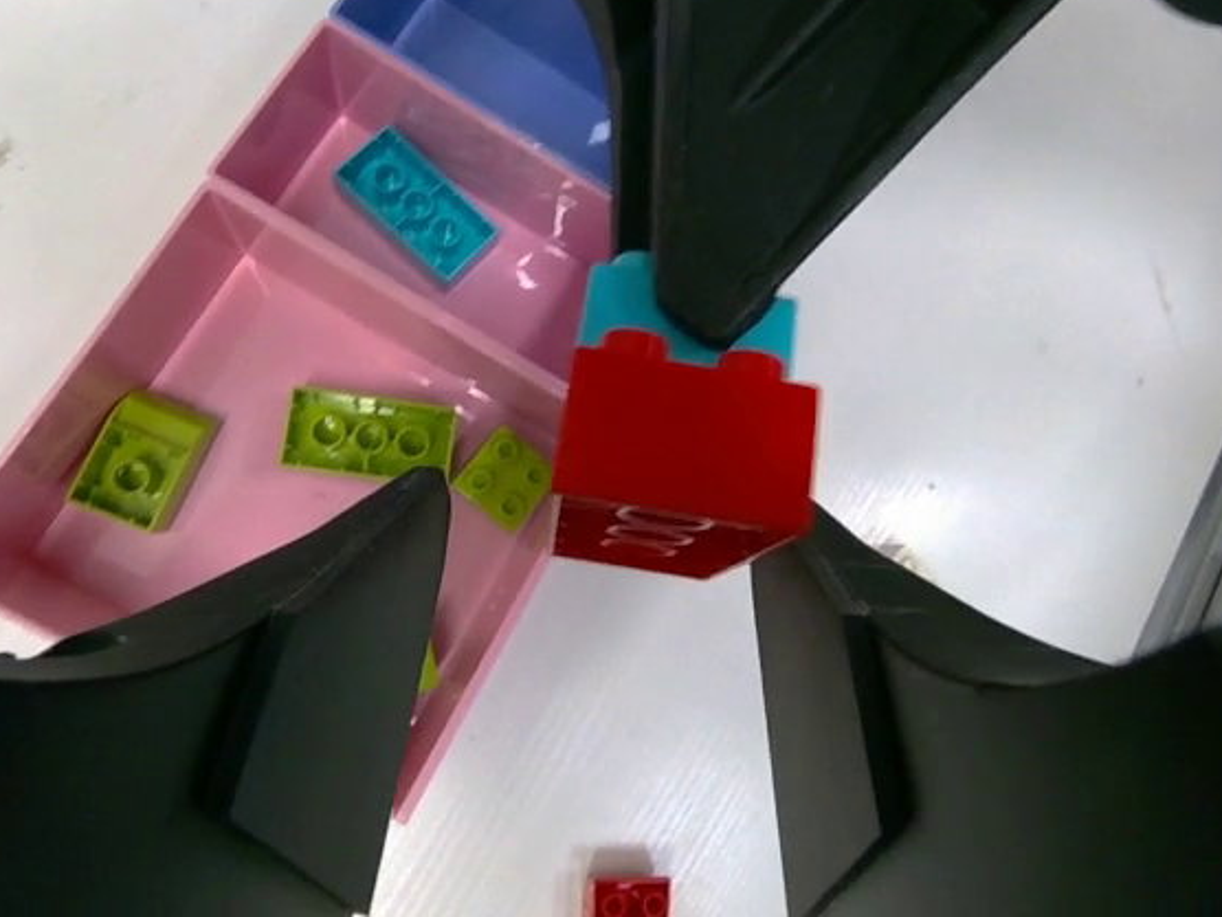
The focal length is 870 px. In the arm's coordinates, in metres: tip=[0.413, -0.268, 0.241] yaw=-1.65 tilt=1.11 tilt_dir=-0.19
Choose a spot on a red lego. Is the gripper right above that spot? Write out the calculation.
Red lego: pixel (682, 465)
Spot straight below the gripper: (587, 493)
Error right in the picture ≈ 0.003 m
Error up in the picture ≈ -0.002 m
Picture right, in the arm's axes = (cos(yaw), sin(yaw)) = (cos(-1.65), sin(-1.65)) = (-0.079, -0.997)
Picture up, in the arm's axes = (-sin(yaw), cos(yaw)) = (0.997, -0.079)
Move = error right × picture right + error up × picture up = 0.003 × (-0.079, -0.997) + (-0.002) × (0.997, -0.079) = (-0.002, -0.003) m
Goal = tip + move = (0.413, -0.268) + (-0.002, -0.003) = (0.411, -0.271) m
Length of the move = √((-0.002)² + (-0.003)²) = 0.004 m
Lined up (within 0.02 m)? 0.004 < 0.02, so yes
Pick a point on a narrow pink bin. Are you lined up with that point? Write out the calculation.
Narrow pink bin: pixel (346, 91)
Spot straight below the gripper: (587, 493)
Error right in the picture ≈ -0.068 m
Error up in the picture ≈ 0.179 m
Picture right, in the arm's axes = (cos(yaw), sin(yaw)) = (cos(-1.65), sin(-1.65)) = (-0.079, -0.997)
Picture up, in the arm's axes = (-sin(yaw), cos(yaw)) = (0.997, -0.079)
Move = error right × picture right + error up × picture up = -0.068 × (-0.079, -0.997) + 0.179 × (0.997, -0.079) = (0.184, 0.054) m
Goal = tip + move = (0.413, -0.268) + (0.184, 0.054) = (0.597, -0.214) m
Length of the move = √(0.184² + 0.054²) = 0.192 m
Lined up (within 0.02 m)? 0.192 ≥ 0.02, so no
